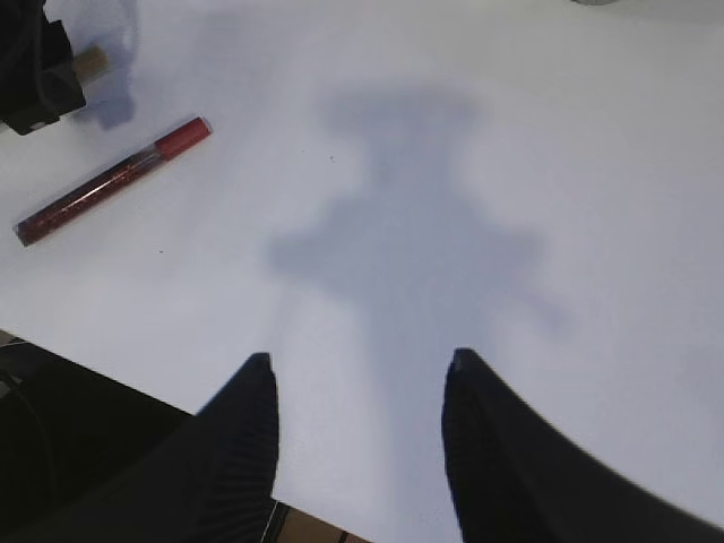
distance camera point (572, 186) 36.1cm
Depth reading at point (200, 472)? 7.4cm
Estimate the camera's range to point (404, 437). 33.3cm
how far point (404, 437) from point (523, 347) 9.1cm
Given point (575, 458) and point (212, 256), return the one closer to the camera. Point (575, 458)
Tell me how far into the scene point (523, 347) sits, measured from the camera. 34.4cm
